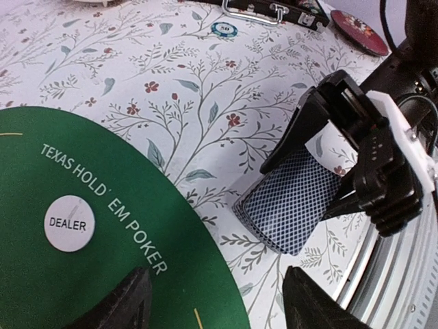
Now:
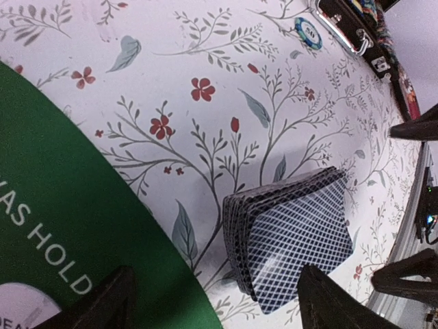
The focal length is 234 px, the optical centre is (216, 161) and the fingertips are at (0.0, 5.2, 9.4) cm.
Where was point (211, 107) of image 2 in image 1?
[158, 93]
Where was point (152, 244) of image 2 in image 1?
[138, 162]
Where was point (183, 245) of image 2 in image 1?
[154, 159]
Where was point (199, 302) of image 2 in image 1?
[173, 194]
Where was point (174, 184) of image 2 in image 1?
[144, 131]
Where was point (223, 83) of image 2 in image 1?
[163, 80]
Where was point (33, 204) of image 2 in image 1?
[75, 157]
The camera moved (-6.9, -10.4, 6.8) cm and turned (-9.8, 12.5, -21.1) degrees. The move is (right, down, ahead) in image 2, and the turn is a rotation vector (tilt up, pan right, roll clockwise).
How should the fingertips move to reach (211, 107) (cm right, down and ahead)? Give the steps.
In image 1: (158, 93)
Lens distortion: too large to triangulate
Estimated depth ≈ 13.5 cm
Right of the camera = (x - centre x) * depth / focal length = (211 - 216) * 13.5 / 234 = -0.3 cm
Down from the camera = (y - centre y) * depth / focal length = (107 - 161) * 13.5 / 234 = -3.1 cm
Offset = (right, down, depth) - fingertips = (-0.3, -3.1, 13.5) - (0.0, 5.2, 9.4) = (-0.3, -8.3, 4.1) cm
Would closing now pinch that exact spot? no
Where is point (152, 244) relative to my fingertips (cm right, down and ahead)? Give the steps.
In image 1: (138, 162)
Lens distortion: small
Without the rotation = (138, 162) rotated by (9.8, -12.5, 21.1) degrees = (87, 78)
Parallax in y = 78 - 244 = -166 px
Pixels from centre = 78 - 161 = -83 px
Depth = (focal length * move down - pixels from centre * move ahead) / parallax = (234 * (-10.4) - (-83) * 6.8) / (-166) = (-2433.6 - (-564.4)) / (-166) = -1869.2 / (-166) = 11.3 cm
Right of the camera ≈ -3.3 cm
Down from the camera ≈ 4.3 cm
Offset = (right, down, depth) - fingertips = (-3.3, 4.3, 11.3) - (0.0, 5.2, 9.4) = (-3.3, -0.9, 1.9) cm
Would closing now pinch that exact spot? no
